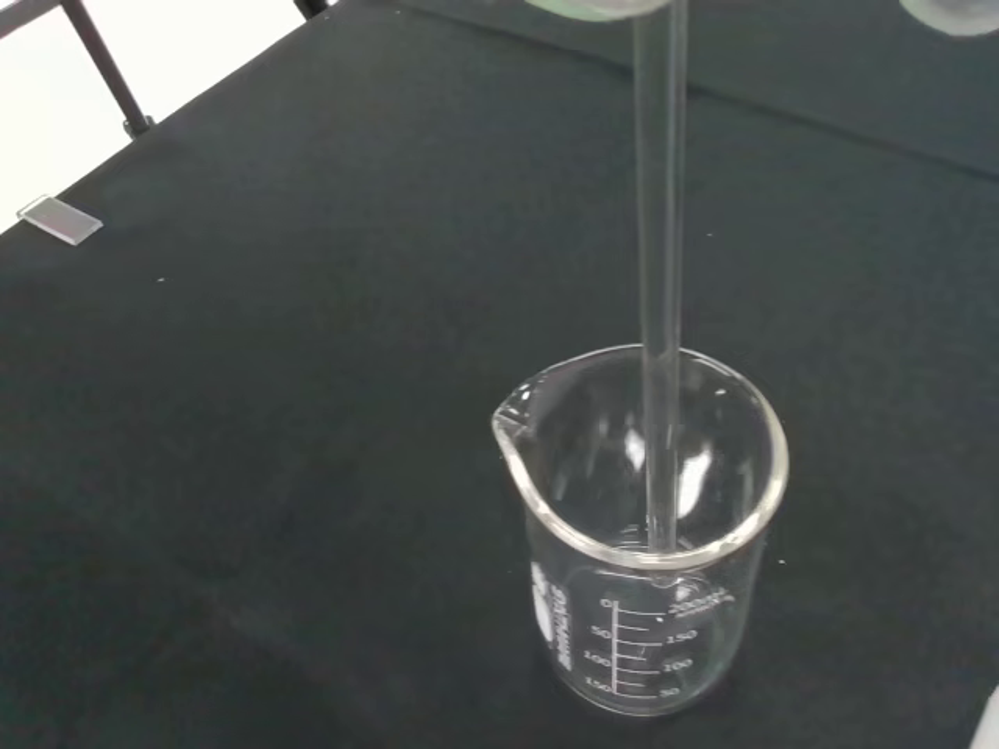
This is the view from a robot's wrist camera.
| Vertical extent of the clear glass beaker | 9.5 cm. |
